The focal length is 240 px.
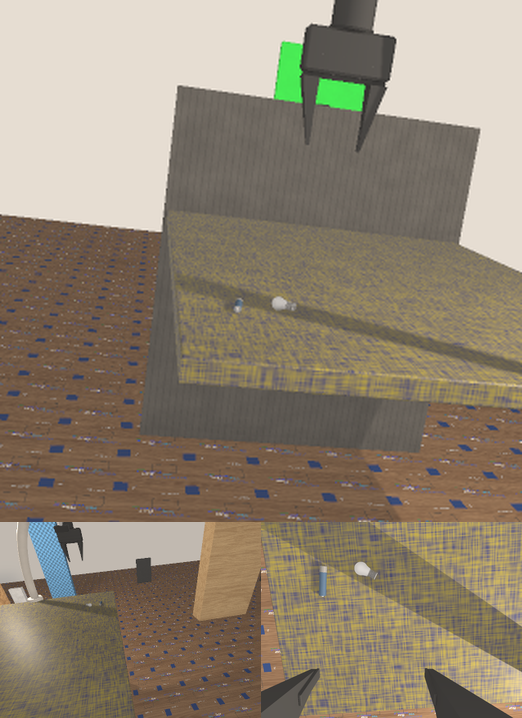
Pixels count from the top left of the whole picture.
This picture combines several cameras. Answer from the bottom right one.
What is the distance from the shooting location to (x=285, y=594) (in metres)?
0.368

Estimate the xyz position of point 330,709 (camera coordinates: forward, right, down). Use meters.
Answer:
(0.407, -0.104, 0.152)

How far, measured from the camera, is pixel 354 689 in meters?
0.400

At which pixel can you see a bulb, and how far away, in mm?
(364, 570), 344 mm

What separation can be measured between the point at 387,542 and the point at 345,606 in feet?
0.381

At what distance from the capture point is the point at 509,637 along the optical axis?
0.383 m

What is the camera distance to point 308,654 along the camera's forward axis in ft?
1.271

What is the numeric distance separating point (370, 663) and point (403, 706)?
95 millimetres

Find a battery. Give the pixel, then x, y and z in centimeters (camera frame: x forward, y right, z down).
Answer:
(322, 580), at (35.4, -10.2, -5.8)

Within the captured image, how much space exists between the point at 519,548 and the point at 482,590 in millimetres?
80

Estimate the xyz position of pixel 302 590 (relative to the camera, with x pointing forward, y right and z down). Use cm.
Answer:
(36.7, -13.7, -4.5)

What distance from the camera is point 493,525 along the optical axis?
13.73 inches

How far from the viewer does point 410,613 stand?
1.229 ft

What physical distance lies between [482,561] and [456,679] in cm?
19.2

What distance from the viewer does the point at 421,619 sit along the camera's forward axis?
14.83 inches

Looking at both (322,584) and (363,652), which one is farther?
(363,652)

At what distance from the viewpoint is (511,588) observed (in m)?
0.367

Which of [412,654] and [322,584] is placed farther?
[412,654]
